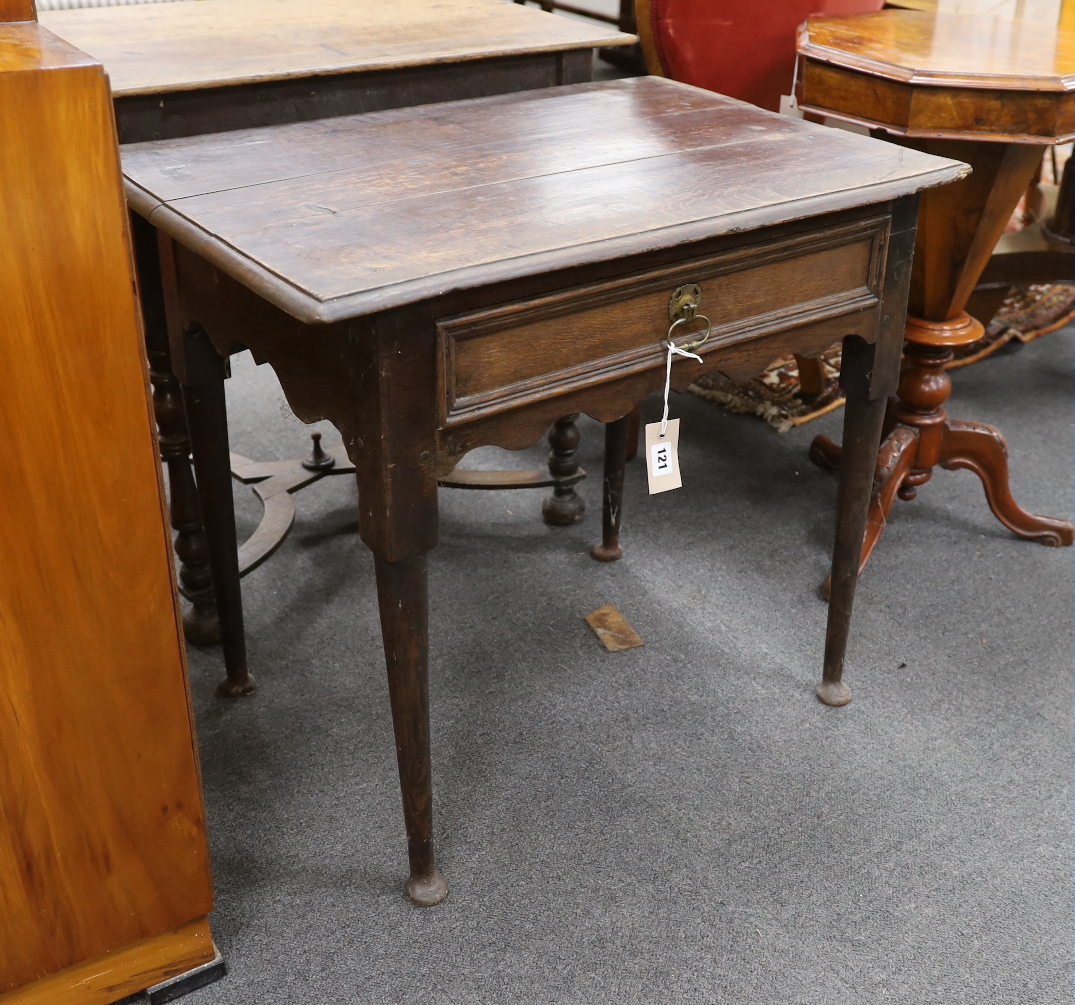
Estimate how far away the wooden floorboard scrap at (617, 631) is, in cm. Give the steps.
Edge pixels: (598, 608), (628, 648)
Actual span ≈ 8.0 cm
Apparent span = sqrt((628 - 598)^2 + (648 - 608)^2) = 50 px
Focal length ≈ 1140 px
Distance = focal length * actual span / apparent span = 1140 * 8.0 / 50 = 182.4 cm
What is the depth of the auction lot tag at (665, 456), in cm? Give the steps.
Edge pixels: (662, 421), (664, 491)
Actual span ≈ 7.9 cm
Apparent span = sqrt((664 - 662)^2 + (491 - 421)^2) = 70 px
Distance = focal length * actual span / apparent span = 1140 * 7.9 / 70 = 128.7 cm
